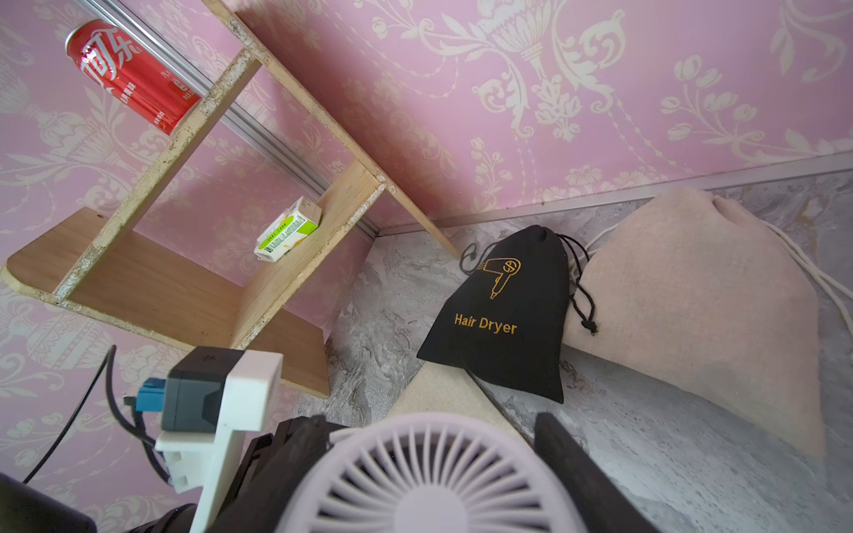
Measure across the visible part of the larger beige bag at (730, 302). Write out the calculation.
Physical size ≈ 15.3 cm
Opposite edges: (690, 391), (766, 227)
Apparent size = √((766 − 690)² + (391 − 227)²) = 181 px
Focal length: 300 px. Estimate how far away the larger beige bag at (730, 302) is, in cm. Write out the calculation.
Distance from the camera = focal length × physical size / apparent size = 300 × 15.3 / 181 = 25.4 cm
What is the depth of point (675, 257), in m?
0.290
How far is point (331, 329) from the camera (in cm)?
76.0
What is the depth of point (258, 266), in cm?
69.7
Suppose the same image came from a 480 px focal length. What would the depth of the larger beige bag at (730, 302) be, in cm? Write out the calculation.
Distance from the camera = focal length × physical size / apparent size = 480 × 15.3 / 181 = 40.6 cm
